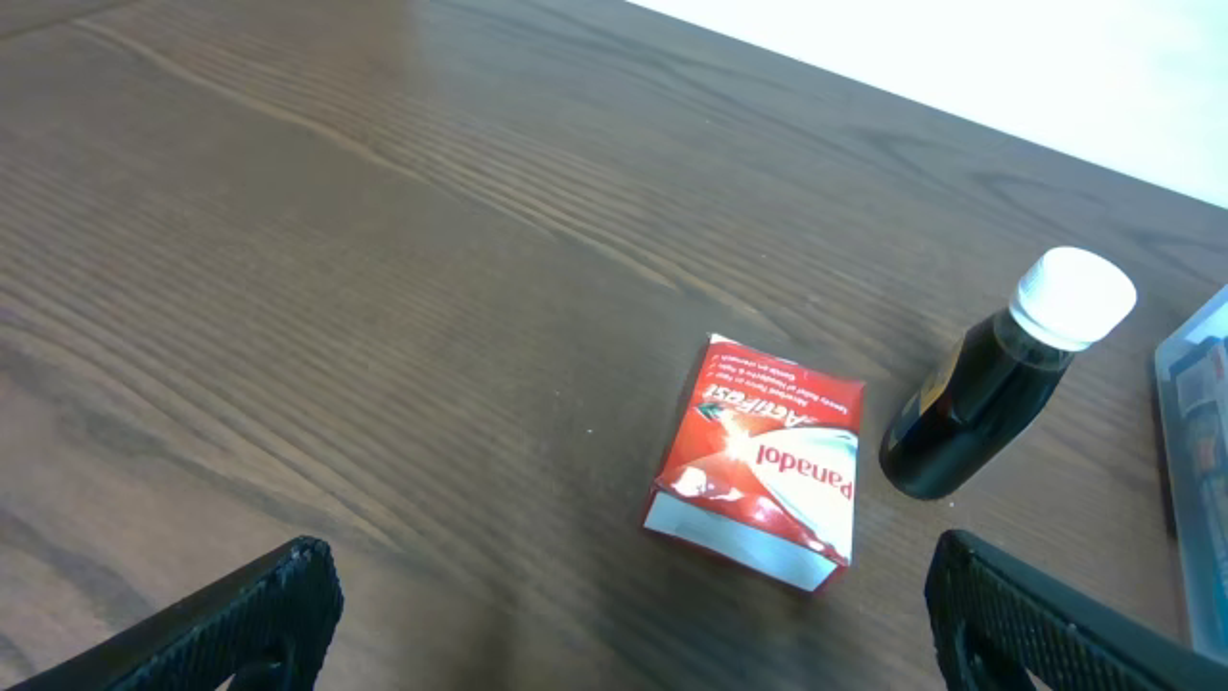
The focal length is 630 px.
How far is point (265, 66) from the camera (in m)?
0.418
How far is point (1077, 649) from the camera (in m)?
0.065
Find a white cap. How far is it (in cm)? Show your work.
Location: (1077, 296)
Edges: (1033, 336), (1108, 261)
Size in pixels = sqrt((1108 - 1033)^2 + (336 - 261)^2) = 106 px
Real size ≈ 3.5 cm
Distance = focal length * real size / size in pixels = 630 * 3.5 / 106 = 20.8 cm
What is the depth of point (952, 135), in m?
0.504
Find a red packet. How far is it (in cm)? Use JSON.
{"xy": [756, 480], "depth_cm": 22.1}
